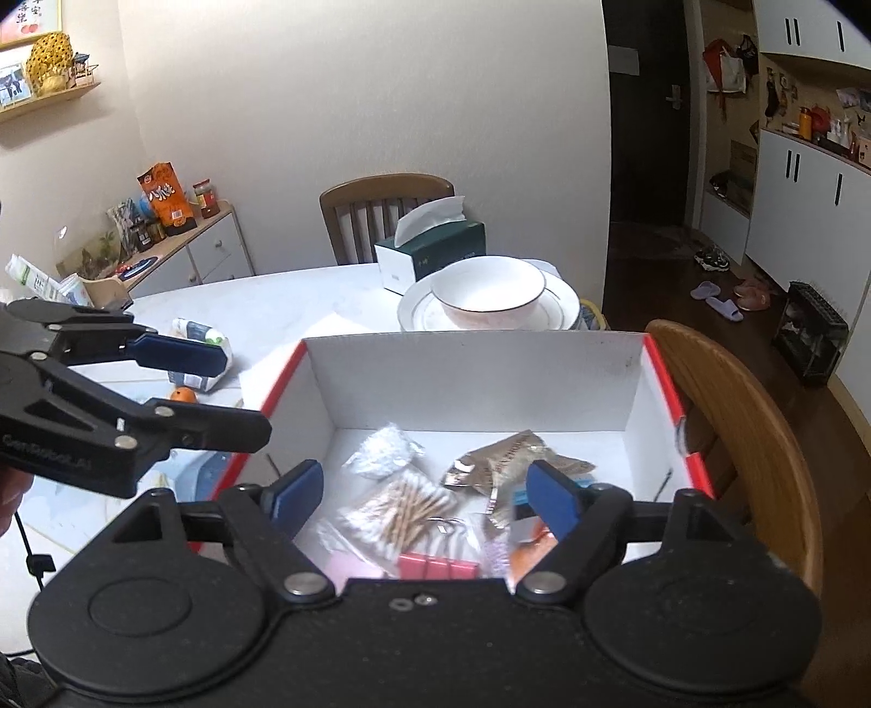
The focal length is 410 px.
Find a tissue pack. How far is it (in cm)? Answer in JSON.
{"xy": [446, 244], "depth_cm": 55.0}
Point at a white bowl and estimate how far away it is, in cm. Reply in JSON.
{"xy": [482, 291], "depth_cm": 43.4}
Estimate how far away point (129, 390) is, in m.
0.502
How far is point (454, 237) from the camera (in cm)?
55.5
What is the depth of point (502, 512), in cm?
24.9
